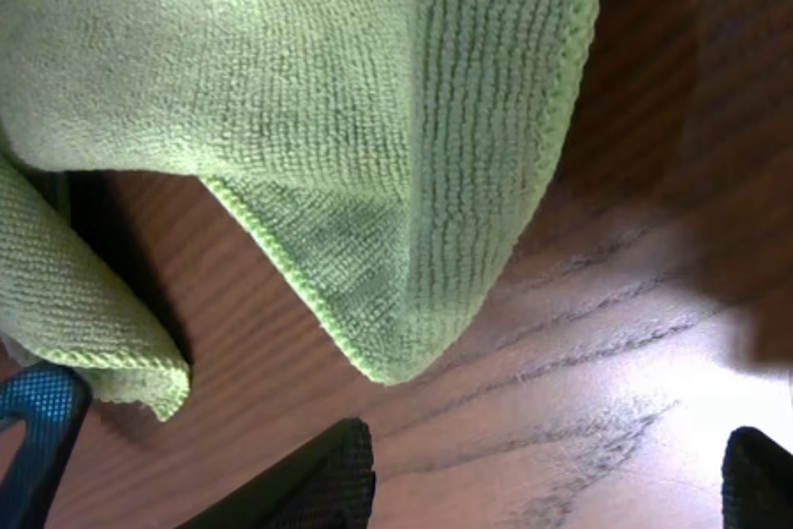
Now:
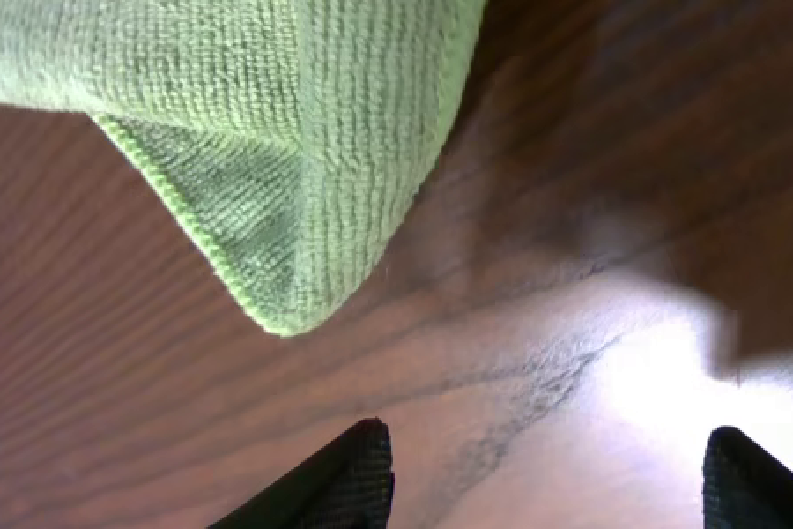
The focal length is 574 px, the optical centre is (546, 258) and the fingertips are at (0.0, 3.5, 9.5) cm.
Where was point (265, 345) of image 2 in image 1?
[343, 407]
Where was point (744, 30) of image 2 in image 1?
[792, 120]
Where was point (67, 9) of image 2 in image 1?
[203, 86]
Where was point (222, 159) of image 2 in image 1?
[324, 218]
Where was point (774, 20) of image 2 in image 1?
out of view
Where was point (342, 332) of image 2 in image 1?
[416, 394]
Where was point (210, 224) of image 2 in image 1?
[315, 280]
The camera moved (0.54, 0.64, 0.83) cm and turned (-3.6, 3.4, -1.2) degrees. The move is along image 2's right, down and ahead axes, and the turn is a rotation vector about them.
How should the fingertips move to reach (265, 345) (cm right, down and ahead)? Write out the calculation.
Same point in image 1: (343, 407)
Lens distortion: small
With the camera's turn undone = (343, 407) rotated by (3.6, -3.4, 1.2) degrees = (304, 367)
Shift in x = 304 - 265 = 39 px
Pixels from centre = 304 - 546 = -242 px
Depth = (focal length * move right - pixels from centre * move ahead) / shift = (574 * 0.54 - (-242) * 0.83) / 39 = (309.96 - (-200.86)) / 39 = 510.82 / 39 = 13.1 cm
Right of the camera = (x - centre x) * depth / focal length = (265 - 546) * 13.1 / 574 = -6.4 cm
Down from the camera = (y - centre y) * depth / focal length = (345 - 258) * 13.1 / 574 = 2.0 cm
From the fingertips = (right, down, depth) - fingertips = (-6.4, 2.0, 13.1) - (0.0, 3.5, 9.5) = (-6.4, -1.5, 3.6) cm
Between the fingers? no
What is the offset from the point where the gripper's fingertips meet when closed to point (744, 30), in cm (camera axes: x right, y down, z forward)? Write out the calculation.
Same point in image 1: (792, 120)
Lens distortion: small
With the camera's turn undone = (792, 120) rotated by (3.6, -3.4, 1.2) degrees = (760, 90)
Shift in y = 90 - 30 = 60 px
Pixels from centre = 90 - 258 = -168 px
Depth = (focal length * move down - pixels from centre * move ahead) / shift = (574 * 0.64 - (-168) * 0.83) / 60 = (367.36 - (-139.44)) / 60 = 506.8 / 60 = 8.4 cm
Right of the camera = (x - centre x) * depth / focal length = (744 - 546) * 8.4 / 574 = 2.9 cm
Down from the camera = (y - centre y) * depth / focal length = (30 - 258) * 8.4 / 574 = -3.3 cm
From the fingertips = (right, down, depth) - fingertips = (2.9, -3.3, 8.4) - (0.0, 3.5, 9.5) = (2.9, -6.8, -1.1) cm
Between the fingers? no
